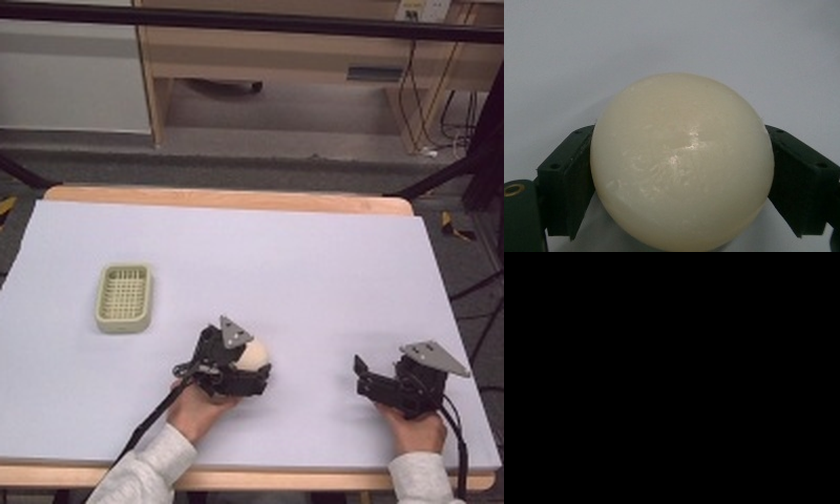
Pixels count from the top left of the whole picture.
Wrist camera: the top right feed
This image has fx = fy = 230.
Measured point to point, the cream ball at (682,162) and the spot at (776,25) are 0.152 meters apart.
The camera depth at the cream ball at (682,162) is 0.067 meters.
Between the spot at (655,227) and the spot at (595,163), the distance is 0.027 meters.
The vector from the spot at (722,31) to the spot at (610,59) has a length of 0.080 meters.
The spot at (655,227) appears at a camera distance of 0.061 meters.
The nearer to the camera, of the spot at (722,31) and the spot at (610,59), is the spot at (610,59).
